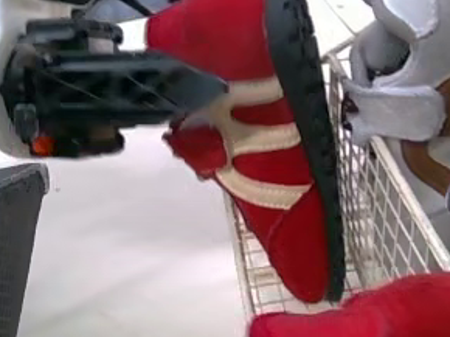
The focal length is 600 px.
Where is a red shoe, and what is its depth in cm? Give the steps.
Position in the image: (263, 140)
Edge pixels: (186, 162), (333, 133)
Span in pixels = √((333 - 186)² + (162 - 133)²) = 150 px
Real span ≈ 6.8 cm
Depth = focal length × real span / span in pixels = 600 × 6.8 / 150 = 27.2 cm
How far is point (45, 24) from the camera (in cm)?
27.1
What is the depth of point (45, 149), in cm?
27.9
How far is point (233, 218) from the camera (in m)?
0.35
